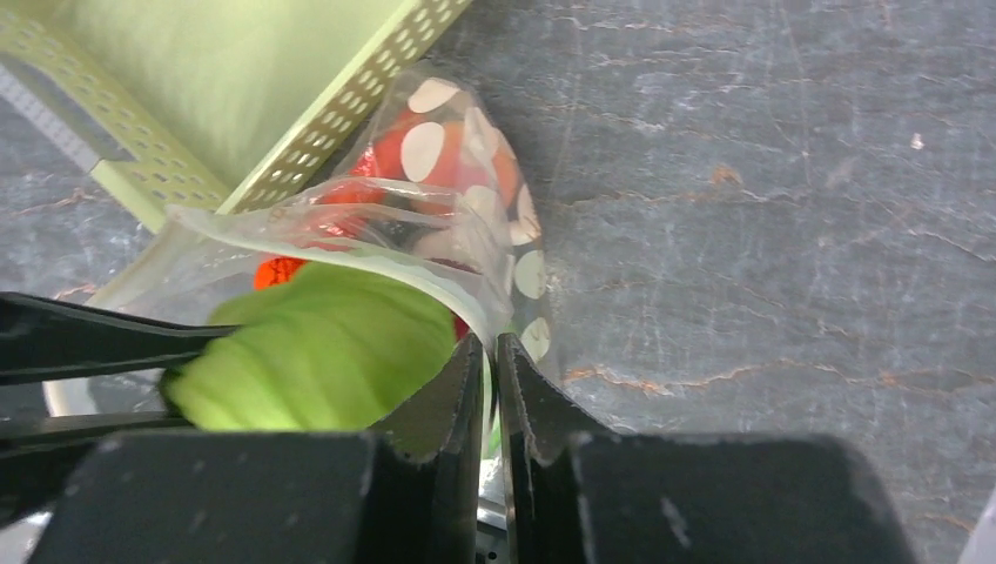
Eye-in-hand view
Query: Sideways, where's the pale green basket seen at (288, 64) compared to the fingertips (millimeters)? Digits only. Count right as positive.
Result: -133
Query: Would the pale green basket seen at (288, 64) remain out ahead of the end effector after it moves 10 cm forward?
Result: yes
